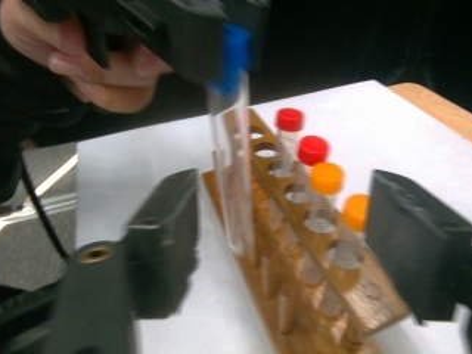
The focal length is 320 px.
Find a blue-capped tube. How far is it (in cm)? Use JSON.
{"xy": [227, 92], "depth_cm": 11.1}
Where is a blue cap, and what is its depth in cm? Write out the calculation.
Pixel: (238, 40)
Endpoints: (225, 95), (241, 27)
Size in pixels = sqrt((241 - 225)^2 + (95 - 27)^2) = 70 px
Actual size: about 2.2 cm
Depth = focal length * actual size / size in pixels = 320 * 2.2 / 70 = 10.1 cm
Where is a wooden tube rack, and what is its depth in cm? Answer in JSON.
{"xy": [306, 332], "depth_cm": 23.4}
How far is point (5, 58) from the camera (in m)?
0.206
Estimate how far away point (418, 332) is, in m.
0.246
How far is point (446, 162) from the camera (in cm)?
40.0
